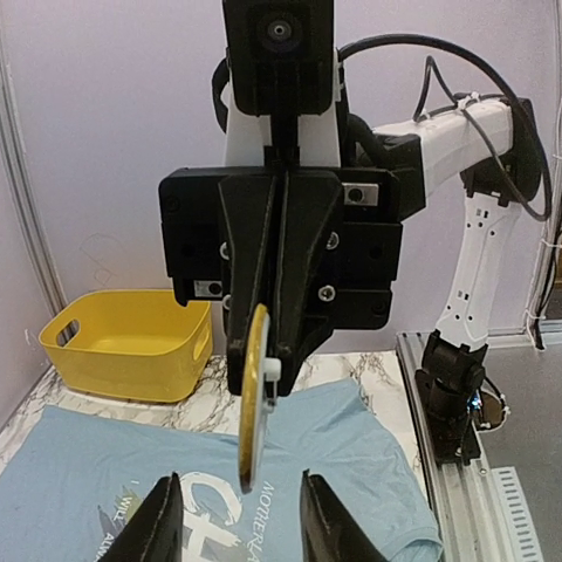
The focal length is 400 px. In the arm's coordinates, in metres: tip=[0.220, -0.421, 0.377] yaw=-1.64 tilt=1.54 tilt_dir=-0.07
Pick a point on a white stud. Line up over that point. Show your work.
White stud: pixel (272, 369)
Spot straight below the gripper: (241, 494)
Offset right in the picture ≈ 0.011 m
Offset up in the picture ≈ 0.012 m
Picture right, in the arm's axes = (cos(yaw), sin(yaw)) = (cos(-1.64), sin(-1.64)) = (-0.069, -0.998)
Picture up, in the arm's axes = (-sin(yaw), cos(yaw)) = (0.998, -0.069)
Move = offset right × picture right + offset up × picture up = 0.011 × (-0.069, -0.998) + 0.012 × (0.998, -0.069) = (0.011, -0.012) m
Target = tip + move = (0.220, -0.421) + (0.011, -0.012) = (0.231, -0.433) m
Distance to move = √(0.011² + (-0.012)²) = 0.016 m
Lined up already (within 0.02 m)? 0.016 < 0.02, so yes
